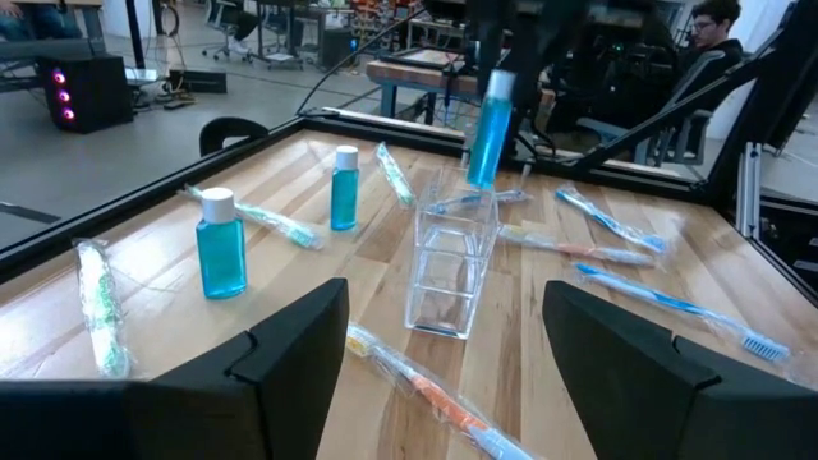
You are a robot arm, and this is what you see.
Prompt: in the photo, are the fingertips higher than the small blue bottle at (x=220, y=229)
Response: no

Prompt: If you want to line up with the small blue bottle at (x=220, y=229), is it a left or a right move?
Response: left

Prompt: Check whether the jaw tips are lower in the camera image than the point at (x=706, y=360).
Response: no

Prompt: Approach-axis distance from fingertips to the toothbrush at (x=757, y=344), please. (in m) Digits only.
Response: 0.206

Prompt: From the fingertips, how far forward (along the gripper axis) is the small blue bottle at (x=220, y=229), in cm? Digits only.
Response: 20.0

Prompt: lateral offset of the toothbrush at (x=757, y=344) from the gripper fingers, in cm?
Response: 29.0 right

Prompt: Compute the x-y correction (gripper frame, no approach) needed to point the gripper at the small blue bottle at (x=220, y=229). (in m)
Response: 0.157 left, then 0.049 down

